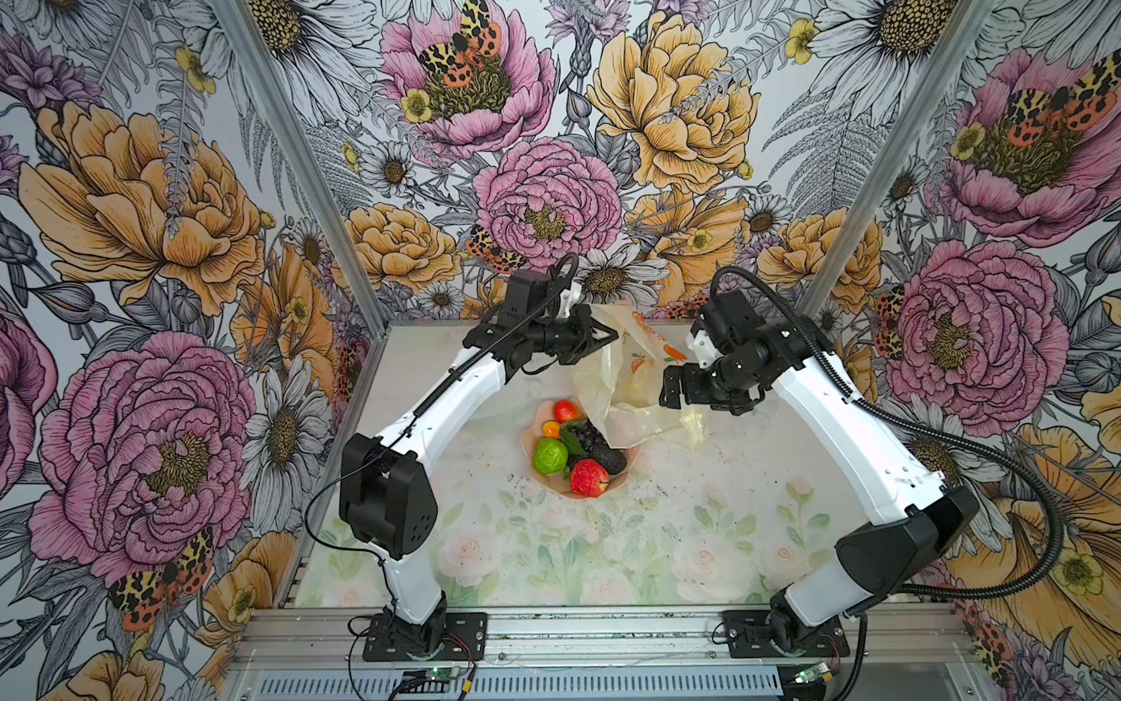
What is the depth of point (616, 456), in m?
0.89
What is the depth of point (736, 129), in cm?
90.0
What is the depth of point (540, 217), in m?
1.04
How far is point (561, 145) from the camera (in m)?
0.92
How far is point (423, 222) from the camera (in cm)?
105.2
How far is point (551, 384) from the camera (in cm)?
111.6
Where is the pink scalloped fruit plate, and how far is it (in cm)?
(533, 431), 96.7 cm
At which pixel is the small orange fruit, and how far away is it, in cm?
(551, 430), 94.7 cm
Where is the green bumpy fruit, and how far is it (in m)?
(551, 455), 0.879 m
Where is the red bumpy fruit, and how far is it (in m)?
(588, 478), 0.835 m
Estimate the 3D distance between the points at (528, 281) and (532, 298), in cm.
2.9
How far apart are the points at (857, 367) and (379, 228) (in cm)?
119.2
